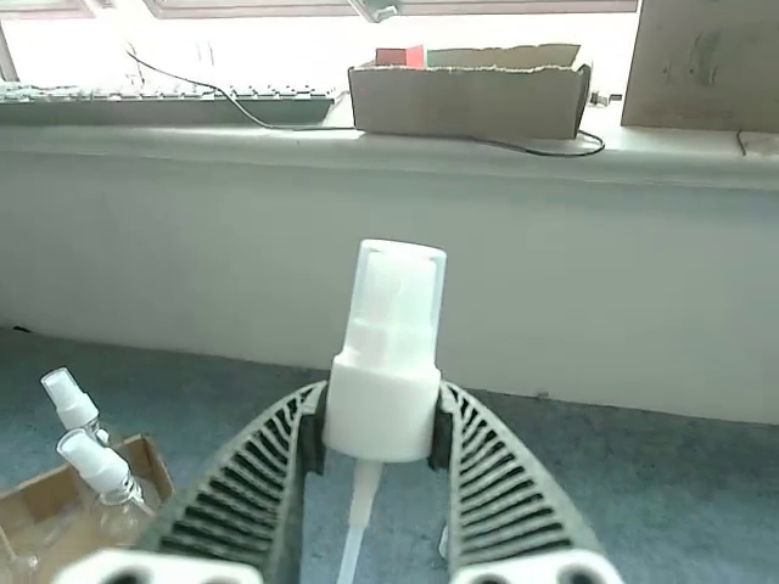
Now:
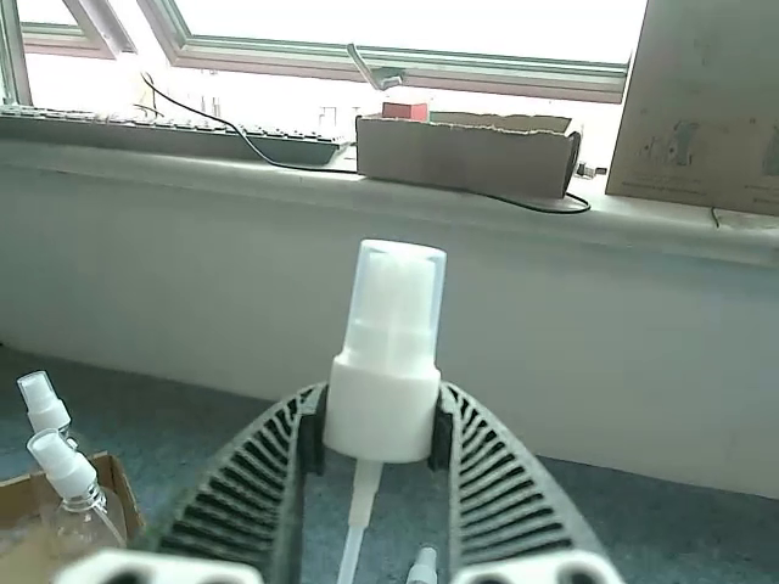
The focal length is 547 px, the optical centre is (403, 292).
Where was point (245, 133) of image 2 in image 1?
[234, 95]
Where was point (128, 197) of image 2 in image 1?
[124, 174]
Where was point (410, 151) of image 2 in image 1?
[407, 101]
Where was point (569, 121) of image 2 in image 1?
[577, 48]
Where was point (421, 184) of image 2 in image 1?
[422, 135]
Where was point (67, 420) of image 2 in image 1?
[95, 413]
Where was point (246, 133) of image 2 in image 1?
[236, 95]
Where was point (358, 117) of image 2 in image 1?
[350, 68]
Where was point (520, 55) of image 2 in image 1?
out of view
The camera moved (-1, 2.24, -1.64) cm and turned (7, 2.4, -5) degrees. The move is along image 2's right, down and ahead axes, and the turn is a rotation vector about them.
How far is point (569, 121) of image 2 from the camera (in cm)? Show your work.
Same point in image 1: (577, 48)
Lens distortion: small
With the camera's turn undone = (577, 48) rotated by (-7, -2.4, 5) degrees = (562, 141)
Shift in y = 141 - 121 = 20 px
Pixels from centre = 141 - 292 = -151 px
Depth = (focal length × move down - pixels from centre × move ahead) / shift = (547 × 2.24 - (-151) × (-1.64)) / 20 = (1225.28 - 247.64) / 20 = 977.64 / 20 = 48.9 cm
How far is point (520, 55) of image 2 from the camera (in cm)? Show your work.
Same point in image 1: out of view, so can't triangulate
Estimated depth ≈ 79.8 cm
